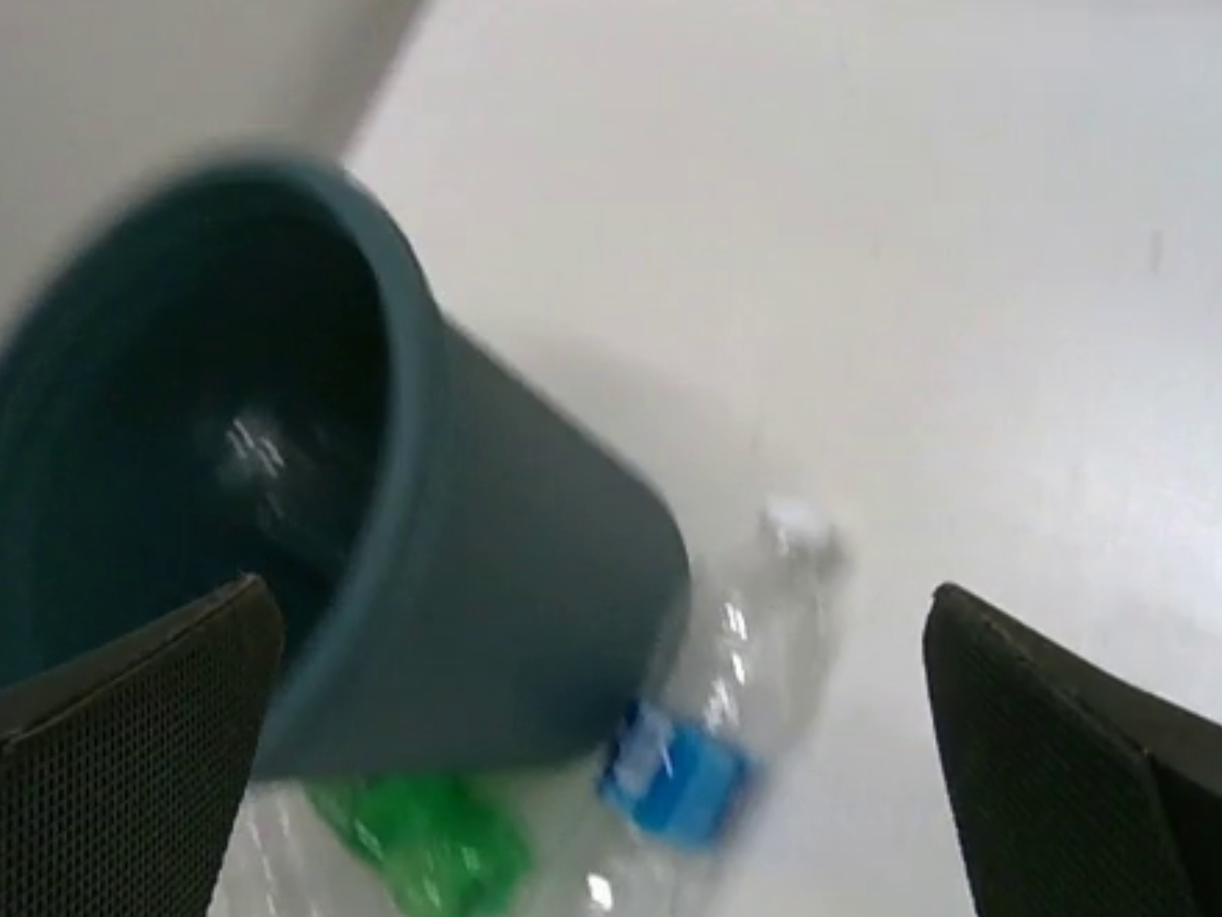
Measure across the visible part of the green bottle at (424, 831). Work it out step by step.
Actual size ≈ 5.6 cm
Opposite edges: (378, 871), (473, 790)
Apparent size = √((473 - 378)² + (871 - 790)²) = 125 px
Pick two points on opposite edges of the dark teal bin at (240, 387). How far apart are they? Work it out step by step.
Actual size ≈ 16.8 cm
Opposite edges: (258, 772), (386, 217)
Apparent size = √((386 - 258)² + (772 - 217)²) = 570 px
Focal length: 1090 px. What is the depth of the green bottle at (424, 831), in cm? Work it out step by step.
Depth = focal length · actual size / apparent size = 1090 · 5.6 / 125 = 48.8 cm
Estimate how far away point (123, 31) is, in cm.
62.8
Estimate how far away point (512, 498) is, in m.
0.360
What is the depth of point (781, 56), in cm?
58.7
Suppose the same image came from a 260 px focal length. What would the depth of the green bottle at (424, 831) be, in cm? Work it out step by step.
Depth = focal length · actual size / apparent size = 260 · 5.6 / 125 = 11.6 cm
